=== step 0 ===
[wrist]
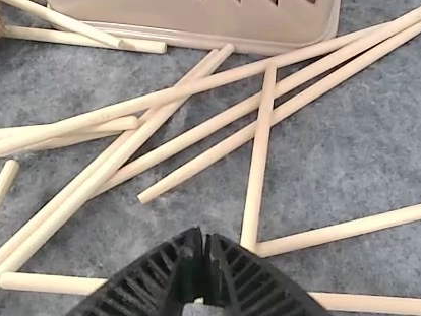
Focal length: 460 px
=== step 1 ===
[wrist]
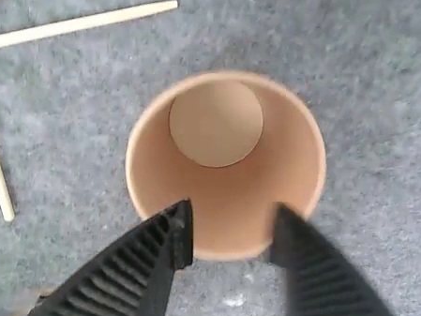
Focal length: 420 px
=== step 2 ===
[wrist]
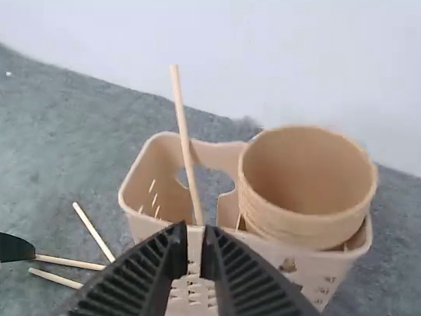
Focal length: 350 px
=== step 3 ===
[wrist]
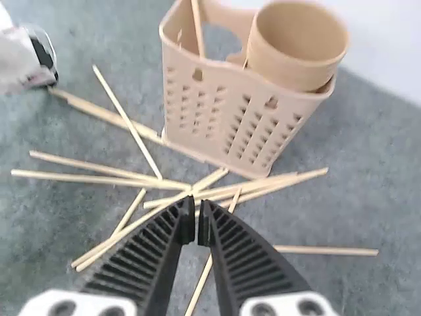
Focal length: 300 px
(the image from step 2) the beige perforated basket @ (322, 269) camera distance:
20.6 centimetres
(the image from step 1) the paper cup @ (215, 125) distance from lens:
24.1 centimetres
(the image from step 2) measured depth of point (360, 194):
21.0 centimetres
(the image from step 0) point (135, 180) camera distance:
19.4 centimetres
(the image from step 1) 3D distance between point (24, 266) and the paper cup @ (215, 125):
14.2 centimetres
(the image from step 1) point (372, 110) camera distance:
24.4 centimetres
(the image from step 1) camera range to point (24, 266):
25.9 centimetres
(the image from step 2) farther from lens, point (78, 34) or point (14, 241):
point (78, 34)
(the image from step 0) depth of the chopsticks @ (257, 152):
18.6 centimetres
